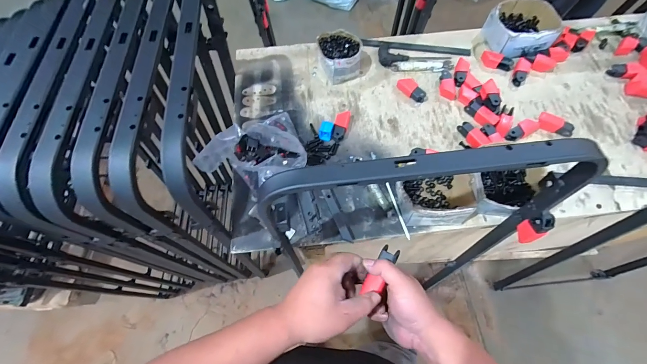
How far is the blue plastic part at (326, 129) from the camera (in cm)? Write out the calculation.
Edges: (327, 121), (323, 141)
Physical size: about 5.1 cm
Size in pixels = sqrt((327 - 323)^2 + (141 - 121)^2) = 20 px
Focal length: about 290 px
Depth = focal length * physical size / size in pixels = 290 * 5.1 / 20 = 74.0 cm
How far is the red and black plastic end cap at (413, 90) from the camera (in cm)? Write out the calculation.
Edges: (399, 79), (424, 101)
Physical size: about 9.0 cm
Size in pixels = sqrt((424 - 399)^2 + (101 - 79)^2) = 33 px
Depth = focal length * physical size / size in pixels = 290 * 9.0 / 33 = 79.1 cm
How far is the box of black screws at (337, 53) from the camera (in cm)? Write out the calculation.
Edges: (339, 29), (339, 83)
Physical size: about 14.9 cm
Size in pixels = 83 - 29 = 54 px
Depth = focal length * physical size / size in pixels = 290 * 14.9 / 54 = 80.0 cm
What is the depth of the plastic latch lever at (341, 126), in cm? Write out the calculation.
Edges: (344, 111), (338, 142)
Physical size: about 8.0 cm
Size in pixels = sqrt((344 - 338)^2 + (142 - 111)^2) = 32 px
Depth = focal length * physical size / size in pixels = 290 * 8.0 / 32 = 72.5 cm
